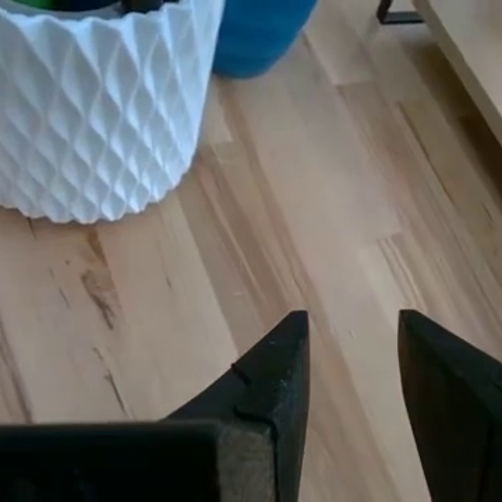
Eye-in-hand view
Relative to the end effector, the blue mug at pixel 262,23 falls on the left.
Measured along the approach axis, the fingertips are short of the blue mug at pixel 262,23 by 0.18 m.
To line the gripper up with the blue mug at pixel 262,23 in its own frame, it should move 0.04 m to the left and 0.09 m up.
